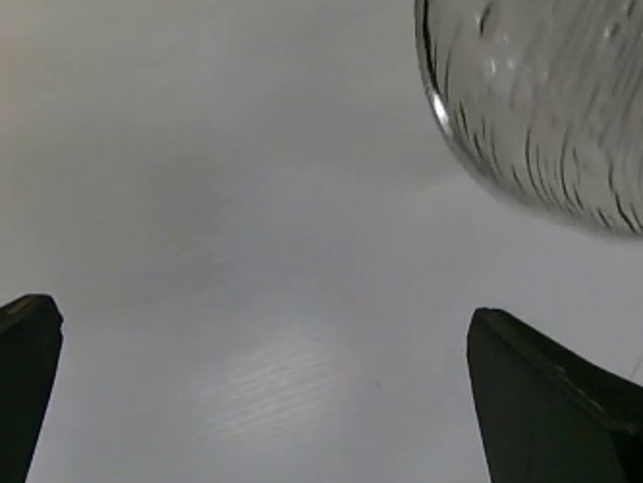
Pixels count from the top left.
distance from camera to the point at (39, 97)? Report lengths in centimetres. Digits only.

29.7

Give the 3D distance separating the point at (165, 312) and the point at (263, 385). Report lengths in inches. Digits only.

2.4

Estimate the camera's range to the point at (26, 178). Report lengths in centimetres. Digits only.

29.8

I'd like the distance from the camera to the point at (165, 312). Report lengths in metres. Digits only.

0.331

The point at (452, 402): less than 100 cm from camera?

Yes

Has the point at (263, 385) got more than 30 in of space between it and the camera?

No

